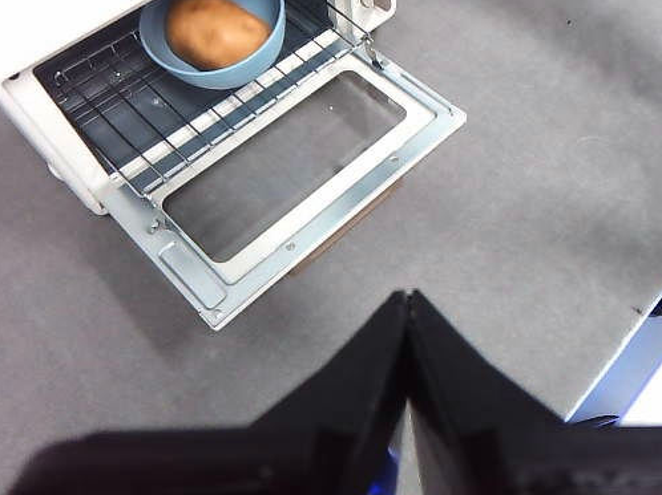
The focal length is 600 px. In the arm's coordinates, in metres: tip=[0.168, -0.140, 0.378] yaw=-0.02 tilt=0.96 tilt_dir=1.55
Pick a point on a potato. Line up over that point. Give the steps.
Potato: at (216, 29)
Spot straight below the gripper: below the image
Error right in the image ≈ -0.156 m
Error up in the image ≈ 0.343 m
Image right, in the arm's axes = (cos(yaw), sin(yaw)) = (cos(-0.02), sin(-0.02)) = (1.000, -0.020)
Image up, in the arm's axes = (-sin(yaw), cos(yaw)) = (0.020, 1.000)
Move = error right × image right + error up × image up = -0.156 × (1.000, -0.020) + 0.343 × (0.020, 1.000) = (-0.149, 0.346) m
New position = tip + move = (0.168, -0.140) + (-0.149, 0.346) = (0.019, 0.206) m
Distance to move = √((-0.149)² + 0.346²) = 0.377 m
Lined up already (within 0.02 m)? 0.377 ≥ 0.02, so no
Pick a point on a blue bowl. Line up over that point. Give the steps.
Blue bowl: at (223, 78)
Spot straight below the gripper: below the image
Error right in the image ≈ -0.155 m
Error up in the image ≈ 0.323 m
Image right, in the arm's axes = (cos(yaw), sin(yaw)) = (cos(-0.02), sin(-0.02)) = (1.000, -0.020)
Image up, in the arm's axes = (-sin(yaw), cos(yaw)) = (0.020, 1.000)
Move = error right × image right + error up × image up = -0.155 × (1.000, -0.020) + 0.323 × (0.020, 1.000) = (-0.149, 0.326) m
New position = tip + move = (0.168, -0.140) + (-0.149, 0.326) = (0.019, 0.186) m
Distance to move = √((-0.149)² + 0.326²) = 0.358 m
Lined up already (within 0.02 m)? 0.358 ≥ 0.02, so no
